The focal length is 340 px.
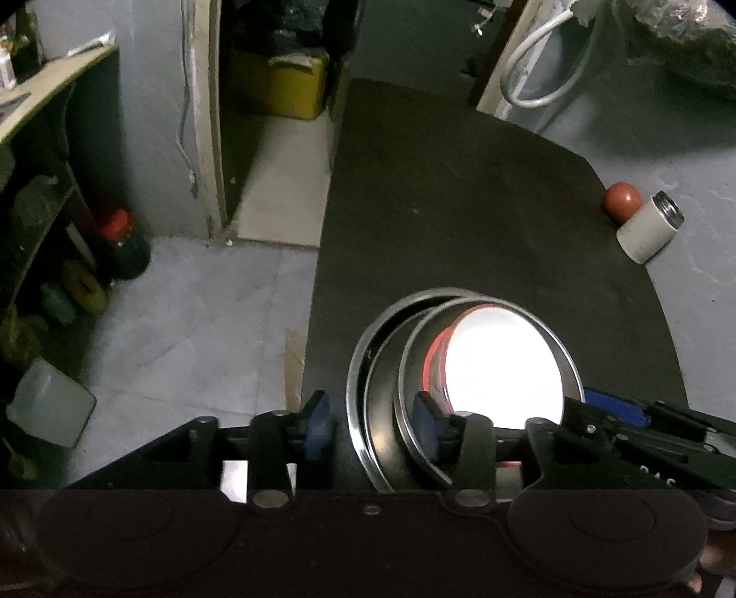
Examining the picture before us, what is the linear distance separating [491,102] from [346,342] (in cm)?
82.1

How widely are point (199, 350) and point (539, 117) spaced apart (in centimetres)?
118.2

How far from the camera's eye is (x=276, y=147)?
1.455 metres

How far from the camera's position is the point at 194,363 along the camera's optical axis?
94.8 cm

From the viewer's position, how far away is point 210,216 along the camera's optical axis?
107.2 centimetres

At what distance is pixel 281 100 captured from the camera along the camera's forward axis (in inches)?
57.73

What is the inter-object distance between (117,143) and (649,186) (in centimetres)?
131.8

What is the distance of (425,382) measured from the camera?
0.555 ft

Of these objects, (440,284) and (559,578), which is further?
(440,284)

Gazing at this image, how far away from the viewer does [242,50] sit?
3.839 feet

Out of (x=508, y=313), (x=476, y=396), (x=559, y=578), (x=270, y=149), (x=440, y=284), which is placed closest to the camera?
(x=559, y=578)

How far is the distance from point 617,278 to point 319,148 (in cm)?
149.6

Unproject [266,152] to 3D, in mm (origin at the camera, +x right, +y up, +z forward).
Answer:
(-499, 773, 1428)

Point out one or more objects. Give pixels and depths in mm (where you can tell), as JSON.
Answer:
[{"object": "white bowl", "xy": [504, 368], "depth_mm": 170}, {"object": "metal plate", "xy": [410, 368]}]

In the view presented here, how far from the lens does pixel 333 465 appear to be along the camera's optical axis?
0.203m

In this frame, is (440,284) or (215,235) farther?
(215,235)

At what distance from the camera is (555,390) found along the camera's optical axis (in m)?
0.175

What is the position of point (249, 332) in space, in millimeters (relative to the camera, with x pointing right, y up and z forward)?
(-388, -49, 1034)
